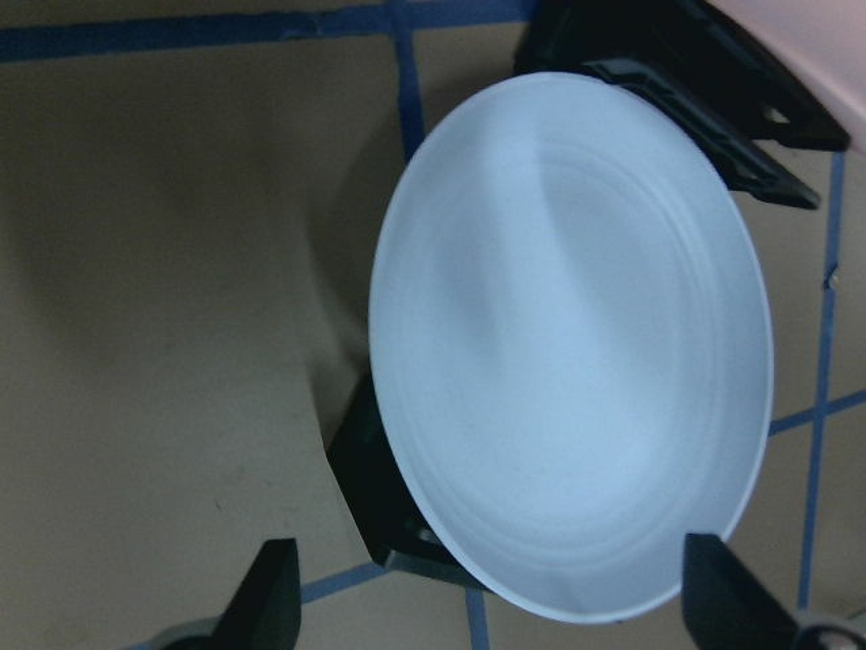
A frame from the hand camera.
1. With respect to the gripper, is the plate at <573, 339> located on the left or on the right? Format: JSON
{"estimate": "right"}
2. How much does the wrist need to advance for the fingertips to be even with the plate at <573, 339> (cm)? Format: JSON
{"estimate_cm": 11.8}
